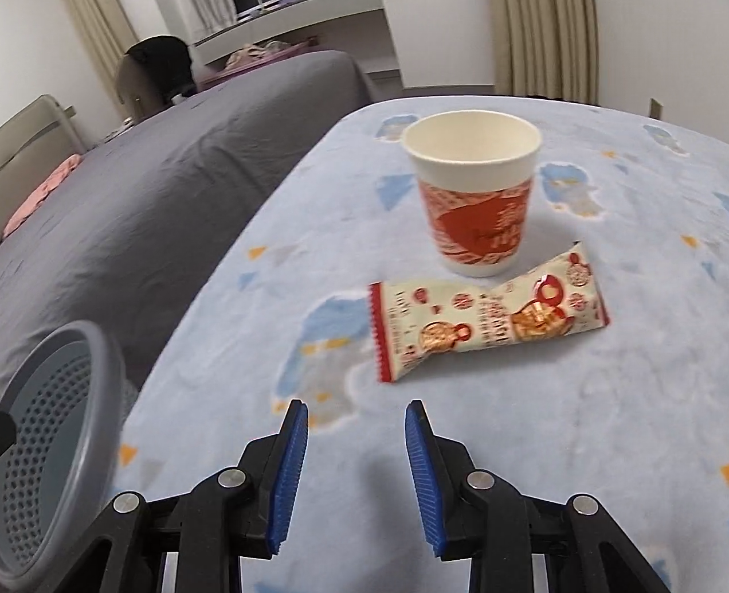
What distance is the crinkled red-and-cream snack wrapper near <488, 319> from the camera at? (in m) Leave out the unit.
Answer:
0.152
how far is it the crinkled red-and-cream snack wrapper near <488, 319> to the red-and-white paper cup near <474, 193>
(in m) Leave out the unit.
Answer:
0.058
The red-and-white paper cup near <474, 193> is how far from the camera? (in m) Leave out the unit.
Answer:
0.152
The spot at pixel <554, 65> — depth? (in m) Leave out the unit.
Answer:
1.237
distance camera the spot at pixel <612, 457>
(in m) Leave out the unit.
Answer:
0.113
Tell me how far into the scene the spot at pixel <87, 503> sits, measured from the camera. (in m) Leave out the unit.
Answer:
0.133
